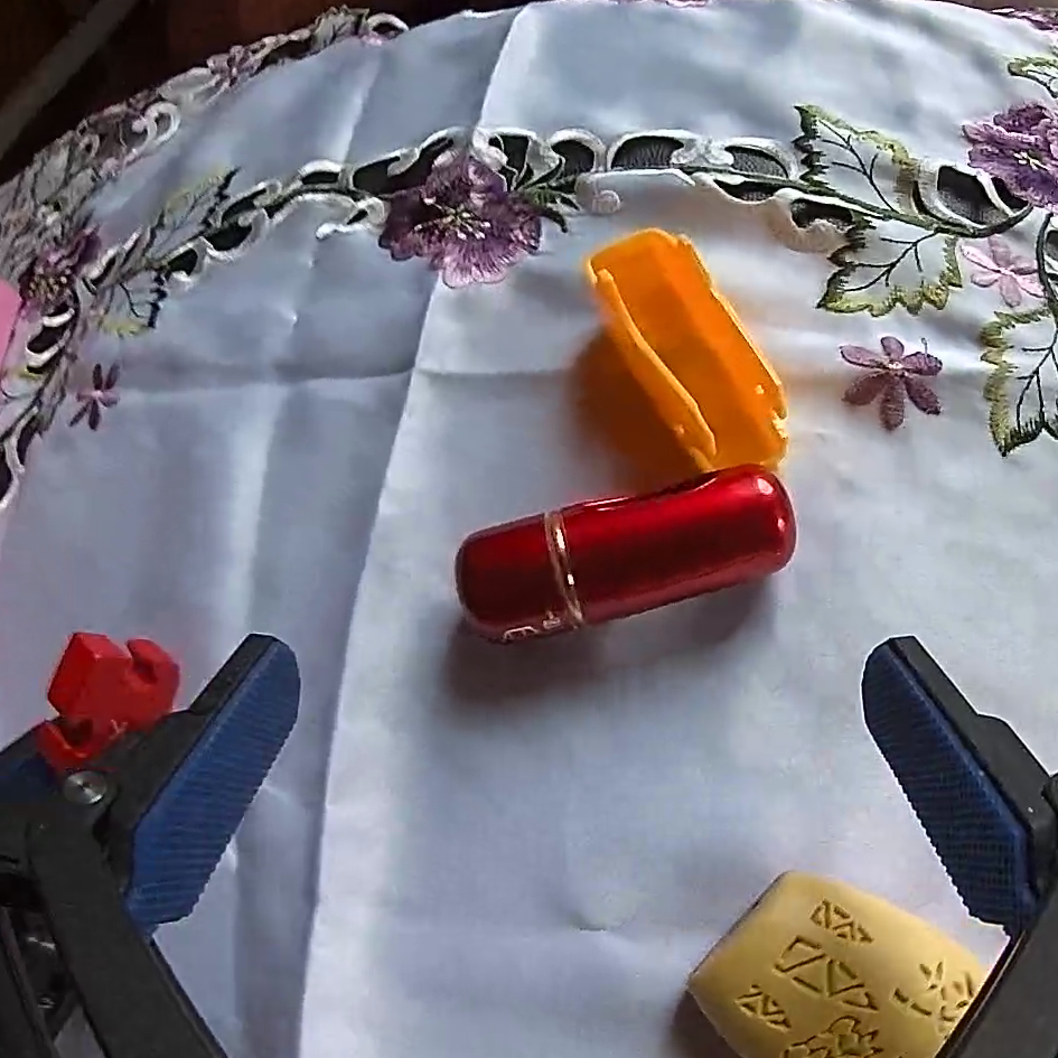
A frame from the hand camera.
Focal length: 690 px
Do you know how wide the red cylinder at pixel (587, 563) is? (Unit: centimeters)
about 2.4 cm
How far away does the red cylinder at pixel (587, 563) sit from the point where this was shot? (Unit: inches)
about 5.3 in
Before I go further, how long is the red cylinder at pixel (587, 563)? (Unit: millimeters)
about 71 mm
